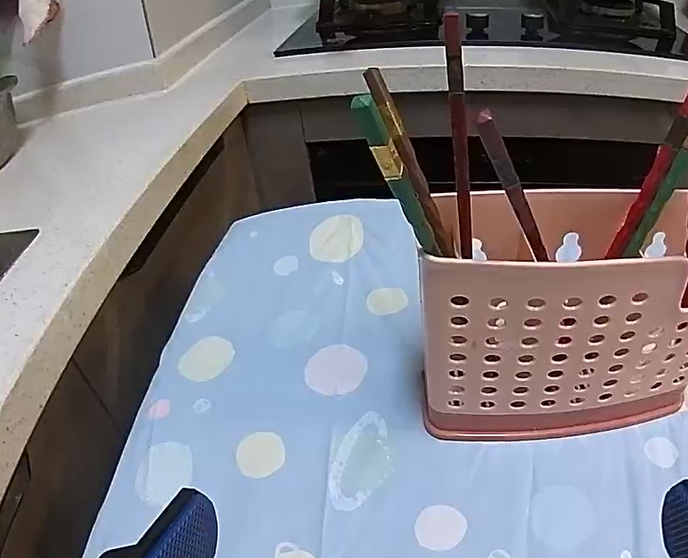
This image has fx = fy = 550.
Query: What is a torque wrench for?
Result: It tightens a nut or bolt to a specific torque.
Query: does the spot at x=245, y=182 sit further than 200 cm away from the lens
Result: no
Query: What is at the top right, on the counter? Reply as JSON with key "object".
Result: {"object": "black gas stove"}
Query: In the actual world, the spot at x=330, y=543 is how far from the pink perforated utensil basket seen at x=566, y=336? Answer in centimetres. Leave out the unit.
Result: 17.8
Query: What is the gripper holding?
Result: Nothing
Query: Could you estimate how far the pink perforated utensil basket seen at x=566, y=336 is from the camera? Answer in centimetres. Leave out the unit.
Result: 27.4
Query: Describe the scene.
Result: A kitchen with a pale speckled countertop, dark cabinets and a black gas stove surrounds a surface covered in a light blue cloth with pale spots. On the cloth stands a pink holder with rows of round holes, with several chopsticks in red, green and brown sticking out of it. Two dark blue gripper tips show at the bottom of the view.
